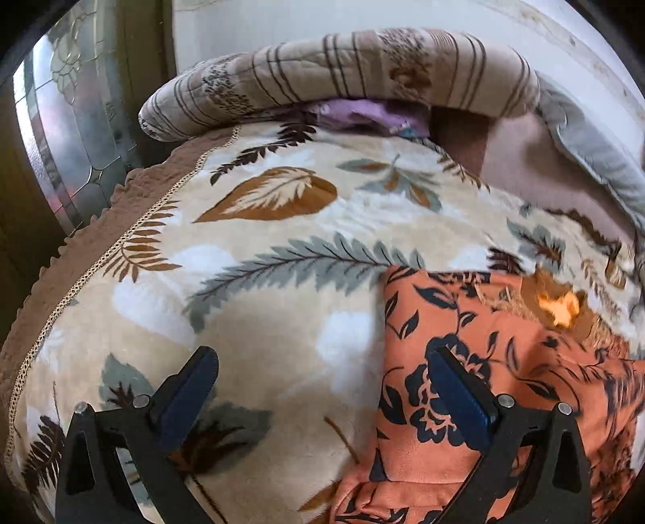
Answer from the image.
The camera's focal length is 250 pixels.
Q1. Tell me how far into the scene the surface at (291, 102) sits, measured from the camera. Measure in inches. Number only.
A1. 13.6

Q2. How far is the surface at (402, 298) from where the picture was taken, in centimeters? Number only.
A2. 18.1

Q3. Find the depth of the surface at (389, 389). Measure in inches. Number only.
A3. 5.7

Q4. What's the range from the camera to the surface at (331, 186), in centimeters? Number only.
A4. 29.8

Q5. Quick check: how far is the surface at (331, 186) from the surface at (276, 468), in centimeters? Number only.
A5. 29.8

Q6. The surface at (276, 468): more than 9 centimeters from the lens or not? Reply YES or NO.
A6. YES

